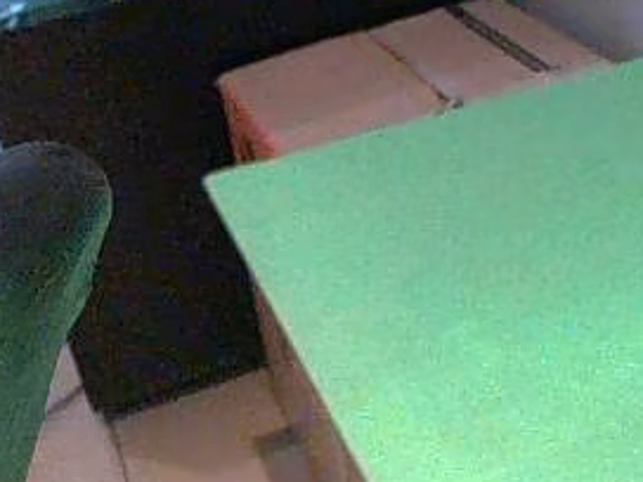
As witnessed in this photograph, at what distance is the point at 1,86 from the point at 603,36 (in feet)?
1.793

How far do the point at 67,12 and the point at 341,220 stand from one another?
1.385ft

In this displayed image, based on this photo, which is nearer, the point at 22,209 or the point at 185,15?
the point at 22,209

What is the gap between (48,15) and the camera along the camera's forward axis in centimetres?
83.0

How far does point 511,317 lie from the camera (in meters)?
0.469

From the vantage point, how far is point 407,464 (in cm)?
40.6

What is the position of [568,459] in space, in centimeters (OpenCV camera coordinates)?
(10.0, 8.7, 40.3)

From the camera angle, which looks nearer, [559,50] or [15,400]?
[15,400]

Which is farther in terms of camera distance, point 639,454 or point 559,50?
point 559,50

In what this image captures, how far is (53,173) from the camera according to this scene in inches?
3.64

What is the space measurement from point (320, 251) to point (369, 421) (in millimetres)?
119

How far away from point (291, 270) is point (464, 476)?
0.152 meters

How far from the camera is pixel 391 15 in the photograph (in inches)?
37.80

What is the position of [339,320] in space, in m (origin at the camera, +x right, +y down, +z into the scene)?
(0.009, 0.038, 0.476)

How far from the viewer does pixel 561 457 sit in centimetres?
40.4

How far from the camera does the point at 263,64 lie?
0.915 metres

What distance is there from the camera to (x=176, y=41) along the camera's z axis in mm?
886

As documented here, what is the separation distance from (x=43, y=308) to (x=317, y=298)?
0.404 metres

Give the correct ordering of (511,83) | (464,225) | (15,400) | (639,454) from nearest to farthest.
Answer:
1. (15,400)
2. (639,454)
3. (464,225)
4. (511,83)

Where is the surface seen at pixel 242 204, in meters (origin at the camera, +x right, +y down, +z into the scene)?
(-0.046, -0.021, 0.557)

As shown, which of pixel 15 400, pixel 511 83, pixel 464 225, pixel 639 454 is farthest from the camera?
pixel 511 83

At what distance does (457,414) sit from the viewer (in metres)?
0.425

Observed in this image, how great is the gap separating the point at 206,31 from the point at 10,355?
84.2 cm
